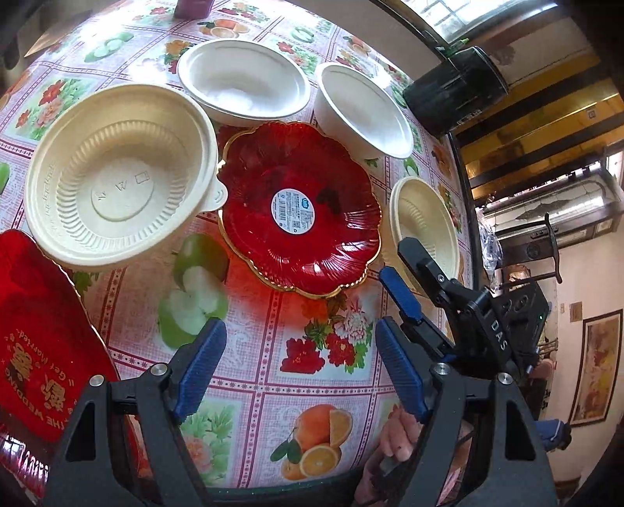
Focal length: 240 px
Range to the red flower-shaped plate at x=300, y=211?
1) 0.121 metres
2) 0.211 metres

2) 0.211 metres

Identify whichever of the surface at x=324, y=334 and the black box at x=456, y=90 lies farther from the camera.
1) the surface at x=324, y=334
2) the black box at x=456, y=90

2) the black box at x=456, y=90

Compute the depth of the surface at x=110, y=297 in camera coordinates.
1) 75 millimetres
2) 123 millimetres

2) 123 millimetres

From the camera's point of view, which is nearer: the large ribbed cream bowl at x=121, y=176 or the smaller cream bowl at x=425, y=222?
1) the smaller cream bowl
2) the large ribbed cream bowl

2) the large ribbed cream bowl

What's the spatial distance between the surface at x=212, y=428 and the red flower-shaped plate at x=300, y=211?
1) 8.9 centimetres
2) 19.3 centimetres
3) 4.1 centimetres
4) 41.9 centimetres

2) 19.3 centimetres

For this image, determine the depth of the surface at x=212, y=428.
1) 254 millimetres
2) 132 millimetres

2) 132 millimetres

